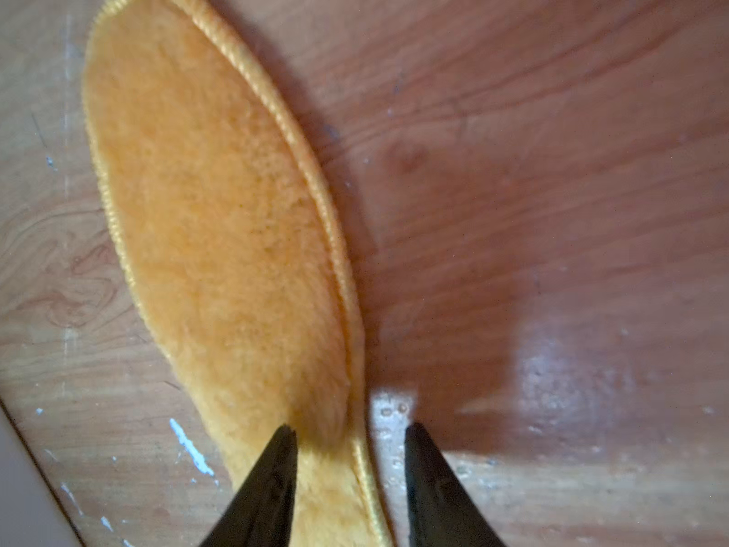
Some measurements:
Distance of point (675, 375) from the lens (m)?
0.078 meters

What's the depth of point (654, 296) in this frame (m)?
0.075 meters

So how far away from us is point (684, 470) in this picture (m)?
0.084 meters

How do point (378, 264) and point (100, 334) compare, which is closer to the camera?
Point (378, 264)

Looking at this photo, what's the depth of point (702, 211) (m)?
0.068 meters

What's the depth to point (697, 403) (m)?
0.079 meters

